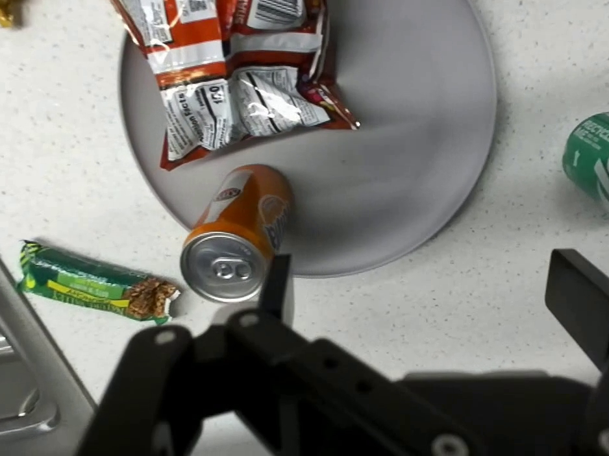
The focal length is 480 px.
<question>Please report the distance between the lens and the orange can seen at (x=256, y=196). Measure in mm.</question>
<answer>317 millimetres</answer>
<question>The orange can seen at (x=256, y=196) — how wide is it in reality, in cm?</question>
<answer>5.2 centimetres</answer>
